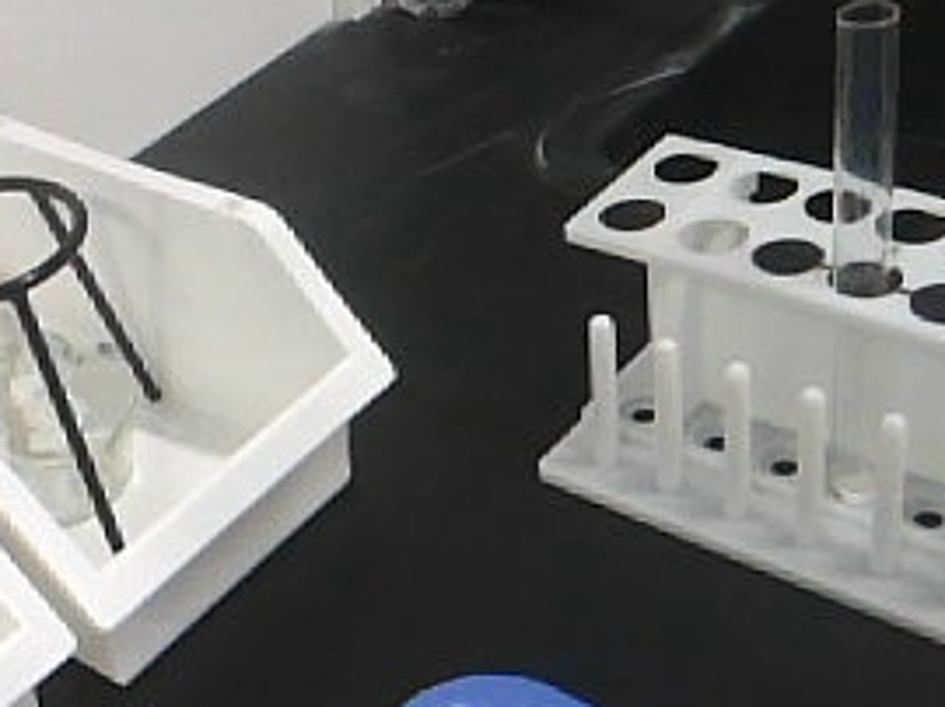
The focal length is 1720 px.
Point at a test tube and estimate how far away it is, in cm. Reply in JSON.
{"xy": [866, 26], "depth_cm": 50.8}
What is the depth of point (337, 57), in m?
0.93
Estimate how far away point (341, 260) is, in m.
0.79
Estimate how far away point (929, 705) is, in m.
0.55
